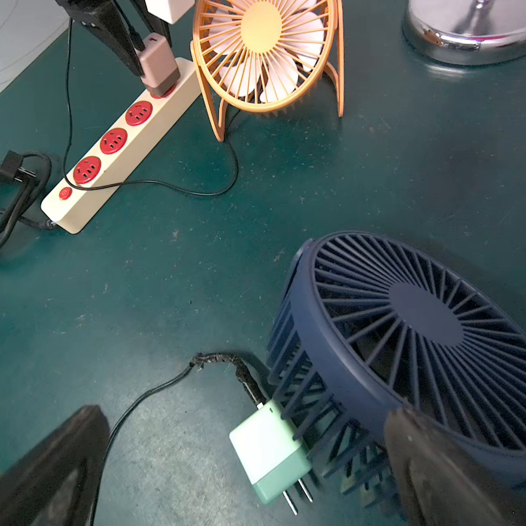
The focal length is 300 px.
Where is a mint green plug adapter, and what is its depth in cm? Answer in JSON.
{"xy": [273, 455], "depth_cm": 19.7}
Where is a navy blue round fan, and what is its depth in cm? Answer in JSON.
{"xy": [390, 335], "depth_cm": 14.4}
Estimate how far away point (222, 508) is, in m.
0.218
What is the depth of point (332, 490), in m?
0.207
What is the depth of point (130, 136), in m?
0.357
